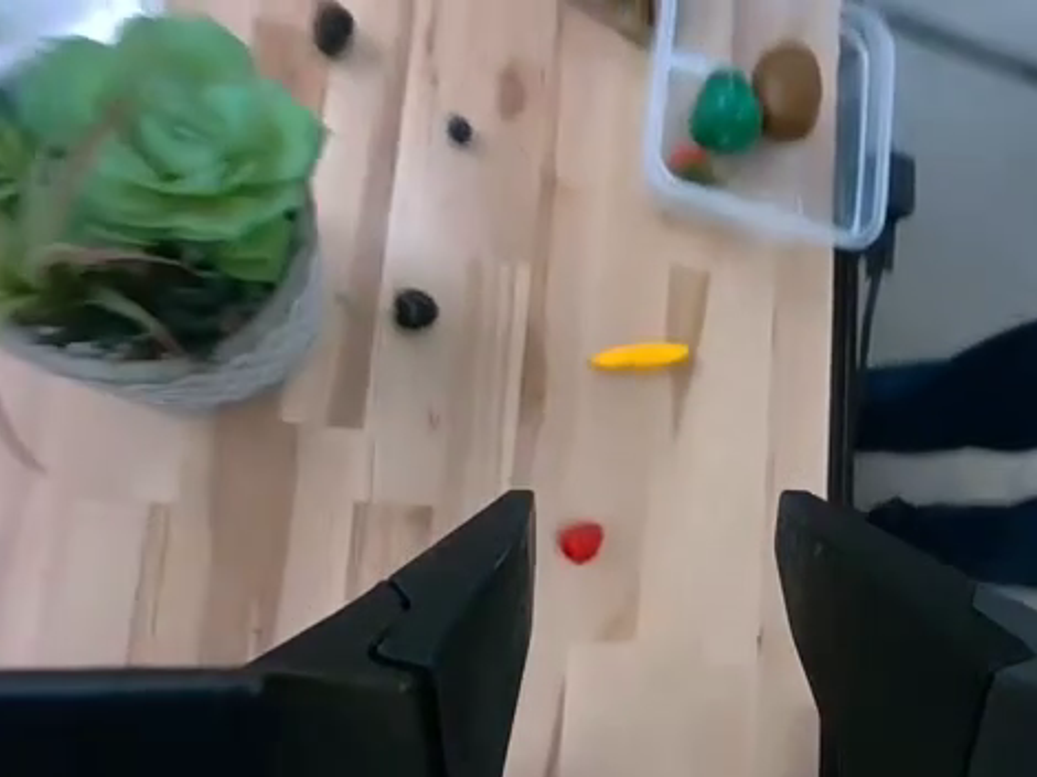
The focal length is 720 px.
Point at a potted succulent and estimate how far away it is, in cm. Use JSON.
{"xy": [107, 228], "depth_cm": 23.2}
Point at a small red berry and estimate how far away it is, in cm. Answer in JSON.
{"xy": [583, 537], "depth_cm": 43.2}
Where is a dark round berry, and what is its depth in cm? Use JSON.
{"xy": [415, 307], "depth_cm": 40.6}
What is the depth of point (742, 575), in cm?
47.9
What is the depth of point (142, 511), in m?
0.36
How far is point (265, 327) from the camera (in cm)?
28.0
